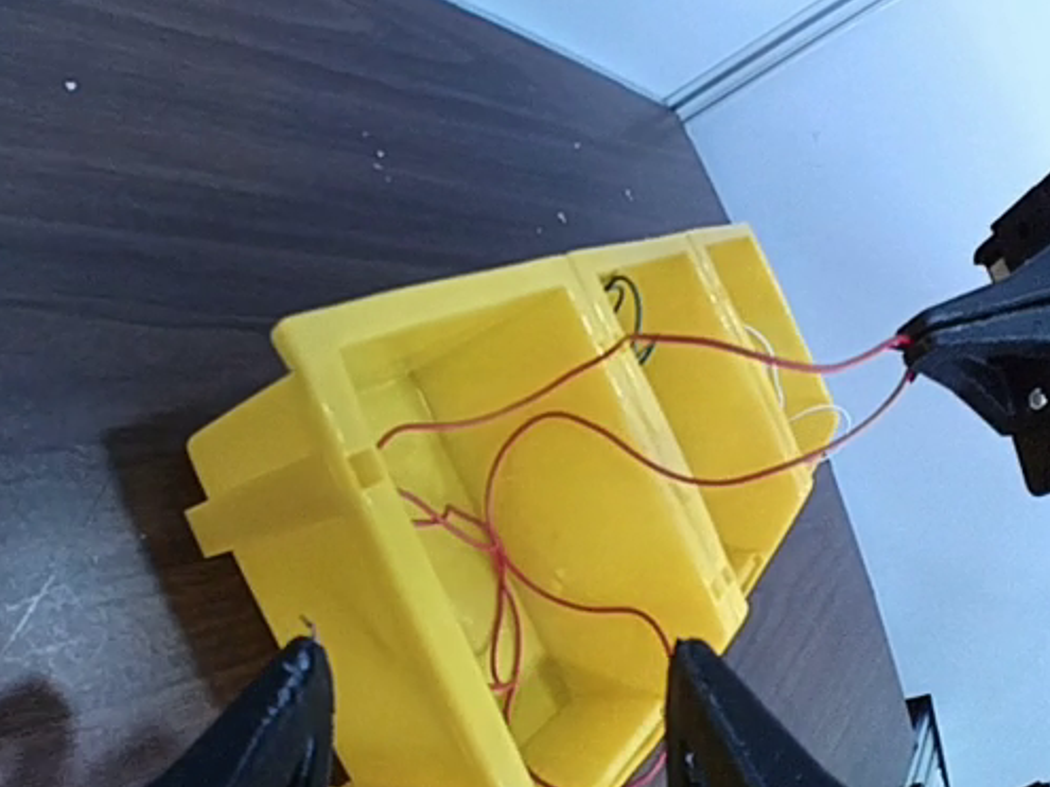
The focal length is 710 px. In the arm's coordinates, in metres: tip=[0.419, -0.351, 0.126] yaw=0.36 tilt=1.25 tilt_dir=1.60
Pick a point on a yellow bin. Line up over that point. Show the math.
Yellow bin: pixel (306, 505)
Going straight down, the gripper lands at: (190, 704)
Offset right in the image ≈ -0.004 m
Offset up in the image ≈ 0.042 m
Image right, in the arm's axes = (cos(yaw), sin(yaw)) = (cos(0.36), sin(0.36)) = (0.936, 0.352)
Image up, in the arm's axes = (-sin(yaw), cos(yaw)) = (-0.352, 0.936)
Move = offset right × image right + offset up × image up = -0.004 × (0.936, 0.352) + 0.042 × (-0.352, 0.936) = (-0.019, 0.038) m
Target = tip + move = (0.419, -0.351) + (-0.019, 0.038) = (0.400, -0.313) m
Distance to move = √((-0.019)² + 0.038²) = 0.042 m
Lined up before the move (within 0.02 m)? 0.042 ≥ 0.02, so no
